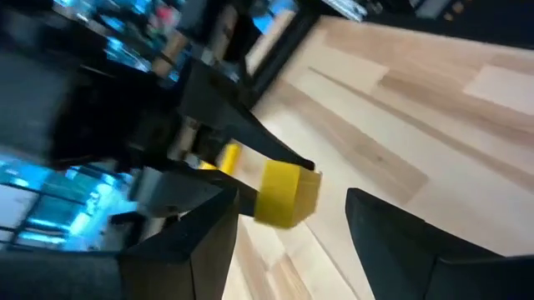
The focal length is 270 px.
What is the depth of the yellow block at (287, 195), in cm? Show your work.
Actual size ≈ 2.9 cm
Edges: (280, 226), (295, 165)
Size in pixels = √((295 - 280)² + (226 - 165)²) = 63 px
Depth = focal length · actual size / size in pixels = 270 · 2.9 / 63 = 12.4 cm
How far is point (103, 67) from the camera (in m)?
0.13
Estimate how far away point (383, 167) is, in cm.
29.8
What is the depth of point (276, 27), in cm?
64.4
